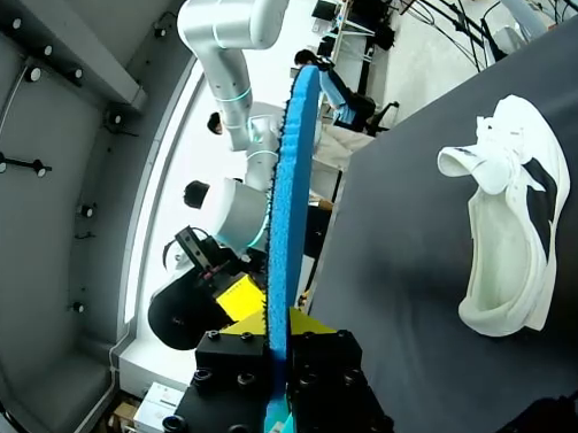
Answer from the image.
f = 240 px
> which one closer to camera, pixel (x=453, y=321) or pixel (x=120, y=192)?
Pixel (x=453, y=321)
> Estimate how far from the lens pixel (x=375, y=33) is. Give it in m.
2.62 m
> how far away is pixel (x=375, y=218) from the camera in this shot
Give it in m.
0.64 m
